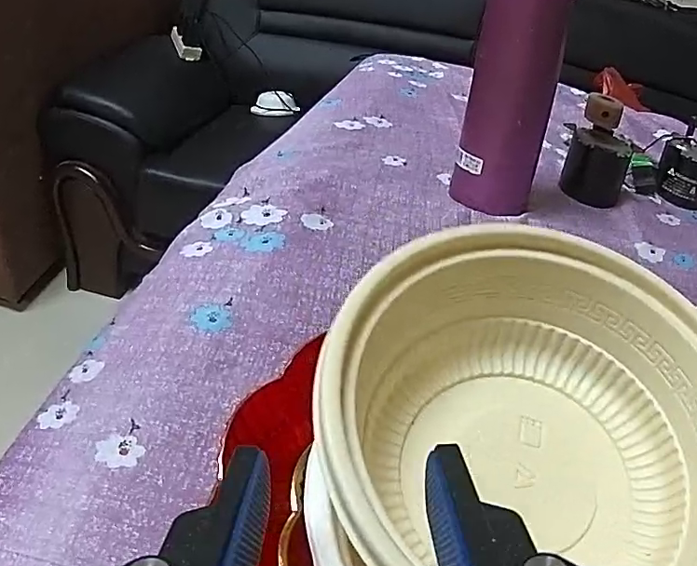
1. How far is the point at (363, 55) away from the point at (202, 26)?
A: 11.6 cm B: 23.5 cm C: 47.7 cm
C: 47.7 cm
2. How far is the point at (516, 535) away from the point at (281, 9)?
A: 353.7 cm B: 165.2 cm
B: 165.2 cm
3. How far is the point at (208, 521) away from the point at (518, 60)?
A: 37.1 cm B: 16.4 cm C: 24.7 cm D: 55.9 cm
A: 37.1 cm
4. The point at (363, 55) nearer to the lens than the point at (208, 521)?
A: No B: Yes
A: No
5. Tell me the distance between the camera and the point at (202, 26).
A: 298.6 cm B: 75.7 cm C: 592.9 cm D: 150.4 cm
D: 150.4 cm
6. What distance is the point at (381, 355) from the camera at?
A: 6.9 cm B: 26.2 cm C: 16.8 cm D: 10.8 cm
C: 16.8 cm
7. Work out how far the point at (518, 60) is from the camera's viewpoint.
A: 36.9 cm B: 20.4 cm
A: 36.9 cm
